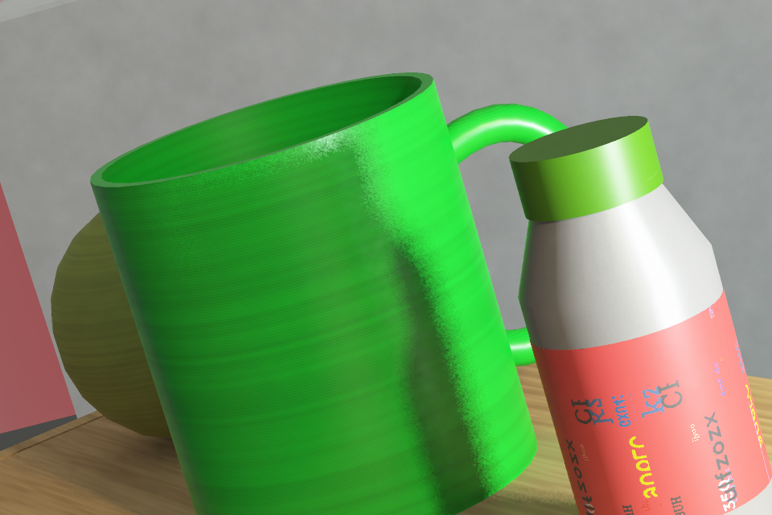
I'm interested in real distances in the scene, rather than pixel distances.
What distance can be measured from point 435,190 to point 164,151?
8.9 cm

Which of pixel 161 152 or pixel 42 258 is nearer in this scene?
pixel 161 152

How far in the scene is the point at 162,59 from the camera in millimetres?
1957

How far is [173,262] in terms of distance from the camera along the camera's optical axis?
1.977 ft

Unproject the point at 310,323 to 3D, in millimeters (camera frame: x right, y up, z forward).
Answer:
(-18, -16, 597)

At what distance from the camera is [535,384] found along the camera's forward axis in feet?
2.307

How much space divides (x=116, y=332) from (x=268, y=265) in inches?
5.13

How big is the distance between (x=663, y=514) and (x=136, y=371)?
0.238 metres

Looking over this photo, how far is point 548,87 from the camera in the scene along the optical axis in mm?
1933

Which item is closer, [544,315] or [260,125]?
[544,315]

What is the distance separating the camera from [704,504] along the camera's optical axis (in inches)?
20.30

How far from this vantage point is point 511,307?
198.0 centimetres

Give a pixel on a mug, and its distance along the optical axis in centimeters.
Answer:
[325,302], 59.6 centimeters

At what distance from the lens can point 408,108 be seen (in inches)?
23.88

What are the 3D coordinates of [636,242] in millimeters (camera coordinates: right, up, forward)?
(51, 3, 508)

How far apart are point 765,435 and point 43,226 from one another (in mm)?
1444

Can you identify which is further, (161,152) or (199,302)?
(161,152)

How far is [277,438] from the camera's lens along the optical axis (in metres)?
0.606
